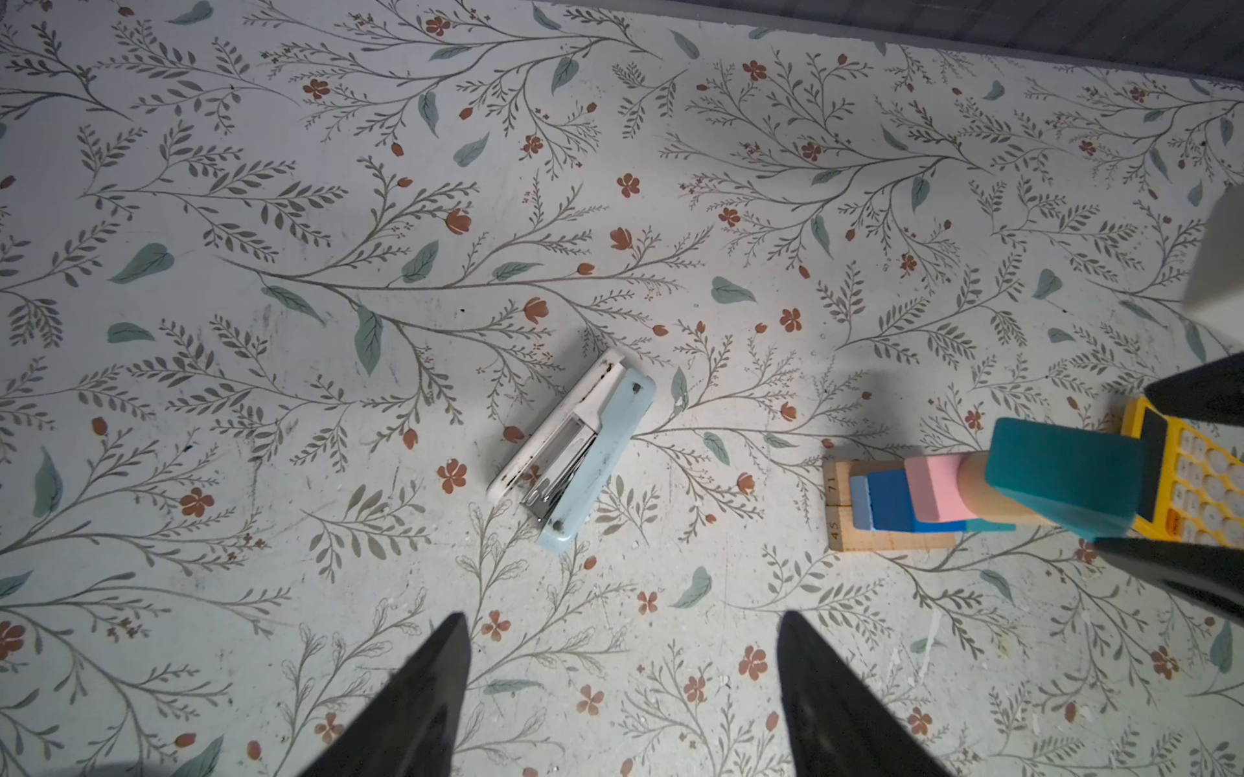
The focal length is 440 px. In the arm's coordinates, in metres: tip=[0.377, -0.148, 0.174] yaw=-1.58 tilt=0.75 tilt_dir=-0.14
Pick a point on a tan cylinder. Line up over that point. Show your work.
Tan cylinder: pixel (991, 506)
Where the gripper would land: (582, 567)
Offset right in the image ≈ 0.176 m
Offset up in the image ≈ 0.030 m
Image right, in the arm's axes = (cos(yaw), sin(yaw)) = (cos(-1.58), sin(-1.58)) = (-0.009, -1.000)
Image up, in the arm's axes = (-sin(yaw), cos(yaw)) = (1.000, -0.009)
Move = offset right × image right + offset up × image up = 0.176 × (-0.009, -1.000) + 0.030 × (1.000, -0.009) = (0.028, -0.176) m
Target = tip + move = (0.377, -0.148) + (0.028, -0.176) = (0.405, -0.324) m
Length of the move = √(0.028² + (-0.176)²) = 0.178 m
Lined up to begin with (within 0.02 m)? 0.178 ≥ 0.02, so no
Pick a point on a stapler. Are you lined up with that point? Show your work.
Stapler: pixel (567, 457)
Where the gripper would land: (582, 567)
Offset right in the image ≈ -0.010 m
Offset up in the image ≈ 0.054 m
Image right, in the arm's axes = (cos(yaw), sin(yaw)) = (cos(-1.58), sin(-1.58)) = (-0.009, -1.000)
Image up, in the arm's axes = (-sin(yaw), cos(yaw)) = (1.000, -0.009)
Move = offset right × image right + offset up × image up = -0.010 × (-0.009, -1.000) + 0.054 × (1.000, -0.009) = (0.054, 0.010) m
Target = tip + move = (0.377, -0.148) + (0.054, 0.010) = (0.431, -0.138) m
Length of the move = √(0.054² + 0.010²) = 0.055 m
Lined up (within 0.02 m)? 0.055 ≥ 0.02, so no
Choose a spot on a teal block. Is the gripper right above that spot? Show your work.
Teal block: pixel (1073, 473)
Where the gripper would land: (582, 567)
Offset right in the image ≈ 0.177 m
Offset up in the image ≈ 0.040 m
Image right, in the arm's axes = (cos(yaw), sin(yaw)) = (cos(-1.58), sin(-1.58)) = (-0.009, -1.000)
Image up, in the arm's axes = (-sin(yaw), cos(yaw)) = (1.000, -0.009)
Move = offset right × image right + offset up × image up = 0.177 × (-0.009, -1.000) + 0.040 × (1.000, -0.009) = (0.038, -0.177) m
Target = tip + move = (0.377, -0.148) + (0.038, -0.177) = (0.415, -0.325) m
Length of the move = √(0.038² + (-0.177)²) = 0.181 m
Lined up (within 0.02 m)? 0.181 ≥ 0.02, so no
